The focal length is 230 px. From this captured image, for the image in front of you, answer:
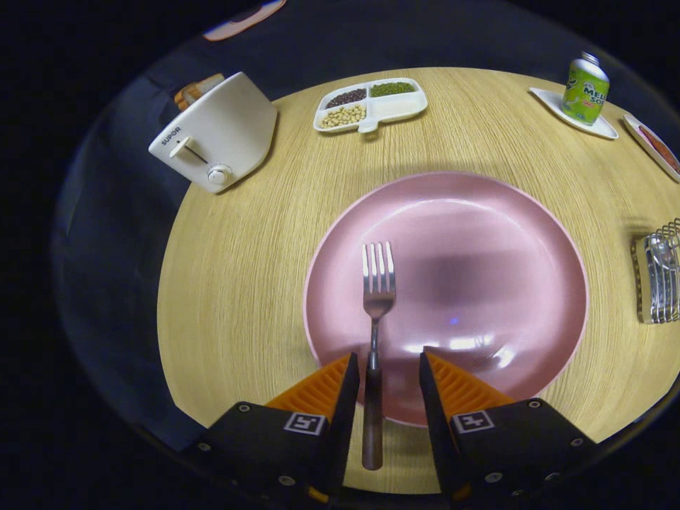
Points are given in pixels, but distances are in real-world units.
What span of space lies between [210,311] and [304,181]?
0.219 m

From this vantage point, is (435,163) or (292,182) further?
(292,182)

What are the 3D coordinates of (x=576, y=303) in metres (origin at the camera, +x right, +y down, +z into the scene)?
(0.158, 0.037, 0.093)

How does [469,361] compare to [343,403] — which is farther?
[469,361]

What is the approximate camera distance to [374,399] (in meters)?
0.116

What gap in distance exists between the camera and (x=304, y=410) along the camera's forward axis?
3.05 inches

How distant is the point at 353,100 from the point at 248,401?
18.30 inches

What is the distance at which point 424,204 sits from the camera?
6.97 inches

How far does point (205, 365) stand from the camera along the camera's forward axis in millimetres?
245

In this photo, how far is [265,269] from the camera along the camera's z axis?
239 mm

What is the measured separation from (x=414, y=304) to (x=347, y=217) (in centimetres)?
9.1

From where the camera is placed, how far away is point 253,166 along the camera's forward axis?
0.286 metres

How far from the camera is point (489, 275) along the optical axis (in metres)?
0.144

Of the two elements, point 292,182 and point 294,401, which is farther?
point 292,182

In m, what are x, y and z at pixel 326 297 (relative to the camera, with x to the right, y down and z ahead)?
(-0.011, 0.037, 0.176)

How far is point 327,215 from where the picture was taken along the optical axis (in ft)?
0.748

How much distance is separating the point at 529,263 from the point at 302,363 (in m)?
0.216

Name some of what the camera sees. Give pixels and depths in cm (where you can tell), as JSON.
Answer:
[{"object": "spoon", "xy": [659, 250]}, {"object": "pink plate", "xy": [496, 234], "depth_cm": 14.8}, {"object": "green can", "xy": [585, 88]}, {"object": "wire holder", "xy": [677, 273]}, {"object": "white toaster", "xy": [216, 134], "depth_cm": 21.6}, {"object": "fork", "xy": [377, 311], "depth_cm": 16.4}]
